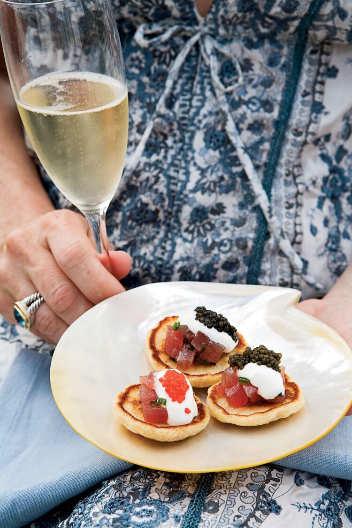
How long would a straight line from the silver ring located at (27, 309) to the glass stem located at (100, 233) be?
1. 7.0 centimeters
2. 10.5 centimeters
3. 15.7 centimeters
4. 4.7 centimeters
1.
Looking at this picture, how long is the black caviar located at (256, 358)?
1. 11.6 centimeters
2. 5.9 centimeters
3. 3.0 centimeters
3.
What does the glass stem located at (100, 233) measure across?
0.9 centimeters
